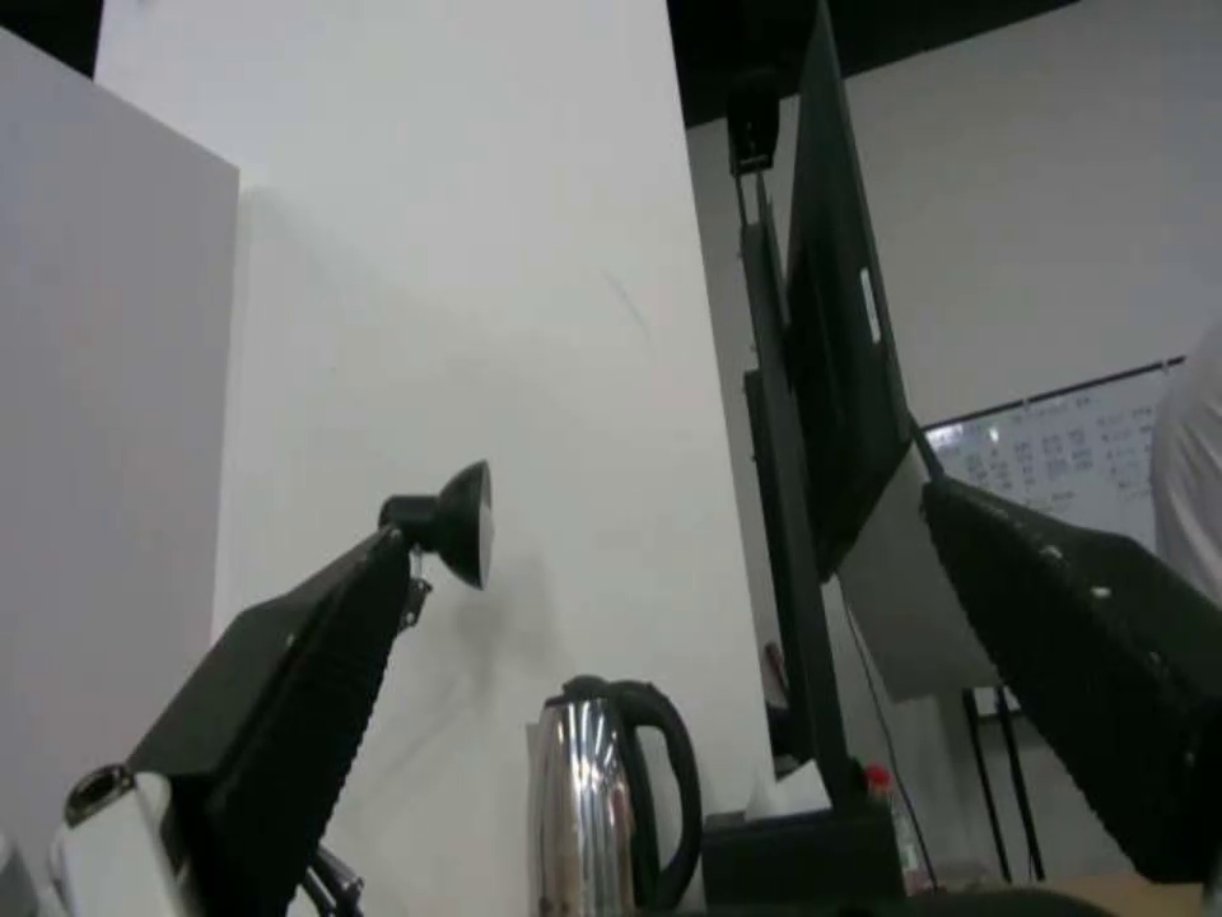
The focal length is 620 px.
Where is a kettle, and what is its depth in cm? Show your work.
Position in the image: (596, 864)
Opposite edges: (528, 794), (699, 794)
Span in pixels = 699 − 528 = 171 px
True span ≈ 20.2 cm
Distance from the camera = focal length × true span / span in pixels = 620 × 20.2 / 171 = 73.2 cm
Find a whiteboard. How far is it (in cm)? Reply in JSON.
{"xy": [1063, 454], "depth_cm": 247.0}
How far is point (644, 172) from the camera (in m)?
0.957
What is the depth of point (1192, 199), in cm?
245.3
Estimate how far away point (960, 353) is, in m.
2.561
